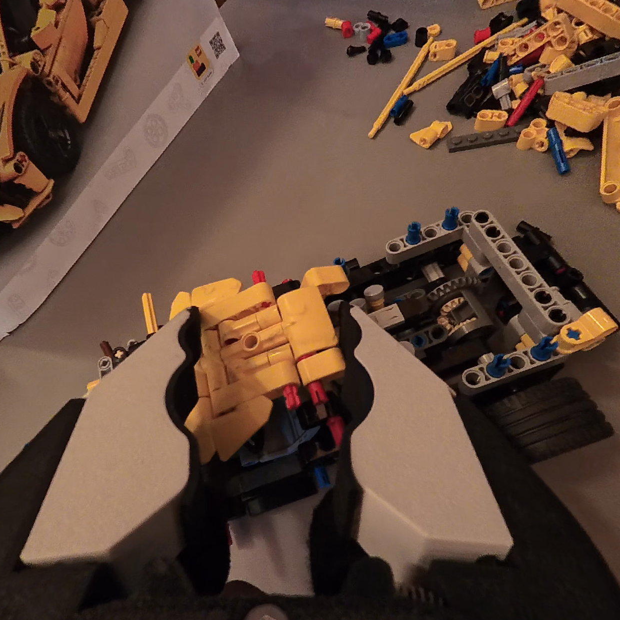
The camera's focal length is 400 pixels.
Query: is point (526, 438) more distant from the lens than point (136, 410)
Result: Yes.
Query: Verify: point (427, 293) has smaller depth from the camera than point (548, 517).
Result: No.
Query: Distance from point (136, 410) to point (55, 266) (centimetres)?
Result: 20.9
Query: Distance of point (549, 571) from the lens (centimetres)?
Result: 5.9
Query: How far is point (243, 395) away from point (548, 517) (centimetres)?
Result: 8.5
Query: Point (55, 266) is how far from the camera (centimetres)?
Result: 24.5
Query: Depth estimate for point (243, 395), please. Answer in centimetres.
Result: 12.5
